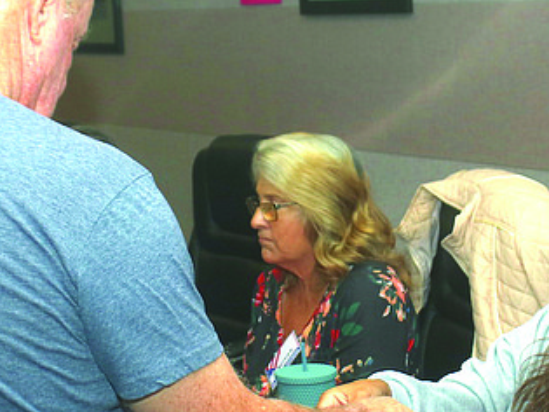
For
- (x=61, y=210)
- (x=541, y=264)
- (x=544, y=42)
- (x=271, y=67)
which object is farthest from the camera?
(x=271, y=67)

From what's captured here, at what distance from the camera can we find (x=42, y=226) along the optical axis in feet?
3.81

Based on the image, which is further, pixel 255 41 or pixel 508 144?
pixel 255 41

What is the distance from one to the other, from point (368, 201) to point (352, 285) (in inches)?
10.7

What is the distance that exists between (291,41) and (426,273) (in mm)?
1299

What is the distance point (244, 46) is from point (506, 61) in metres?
1.26

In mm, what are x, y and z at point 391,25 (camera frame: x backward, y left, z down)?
(-3701, -339, -522)

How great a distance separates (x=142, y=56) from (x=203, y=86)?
1.53ft

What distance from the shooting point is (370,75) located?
3.81m

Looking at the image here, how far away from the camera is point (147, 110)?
4.98 meters

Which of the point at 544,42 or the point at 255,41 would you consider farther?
the point at 255,41

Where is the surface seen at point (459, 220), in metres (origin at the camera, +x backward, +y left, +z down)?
(-2.91, -0.43, 0.03)

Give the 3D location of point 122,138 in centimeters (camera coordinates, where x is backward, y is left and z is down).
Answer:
(-518, 62, -27)

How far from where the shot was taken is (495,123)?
339 cm

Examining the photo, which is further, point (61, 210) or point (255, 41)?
point (255, 41)

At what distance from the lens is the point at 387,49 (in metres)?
3.73

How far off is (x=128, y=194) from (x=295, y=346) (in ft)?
5.57

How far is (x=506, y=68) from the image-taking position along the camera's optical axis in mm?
3341

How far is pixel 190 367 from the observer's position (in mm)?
1205

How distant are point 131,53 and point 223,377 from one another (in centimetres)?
391

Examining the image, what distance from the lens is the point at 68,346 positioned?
1196 millimetres

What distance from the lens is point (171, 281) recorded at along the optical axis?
120cm

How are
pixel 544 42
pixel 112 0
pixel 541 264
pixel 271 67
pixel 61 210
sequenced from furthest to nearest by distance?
pixel 112 0, pixel 271 67, pixel 544 42, pixel 541 264, pixel 61 210
